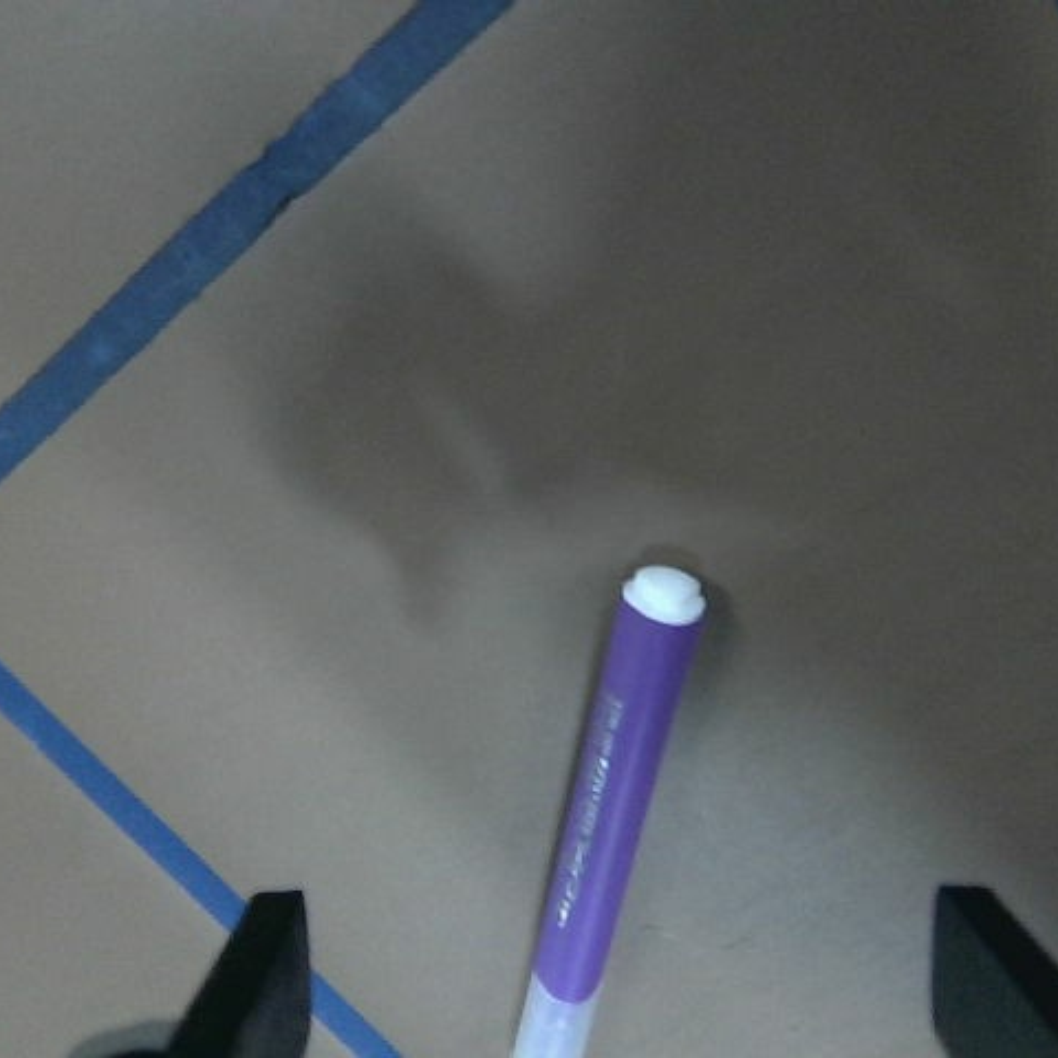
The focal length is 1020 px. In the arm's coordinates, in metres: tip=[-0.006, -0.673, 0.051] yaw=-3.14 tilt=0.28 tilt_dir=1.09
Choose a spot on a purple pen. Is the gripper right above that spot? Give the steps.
Purple pen: pixel (655, 633)
Where the gripper would land: (637, 751)
Offset right in the picture ~ 0.003 m
Offset up in the picture ~ 0.026 m
Picture right, in the arm's axes = (cos(yaw), sin(yaw)) = (cos(-3.14), sin(-3.14)) = (-1.000, -0.002)
Picture up, in the arm's axes = (-sin(yaw), cos(yaw)) = (0.002, -1.000)
Move = offset right * picture right + offset up * picture up = 0.003 * (-1.000, -0.002) + 0.026 * (0.002, -1.000) = (-0.003, -0.026) m
Target = tip + move = (-0.006, -0.673) + (-0.003, -0.026) = (-0.009, -0.699) m
Length of the move = sqrt((-0.003)**2 + (-0.026)**2) = 0.026 m
Lined up (within 0.02 m)? 0.026 >= 0.02, so no
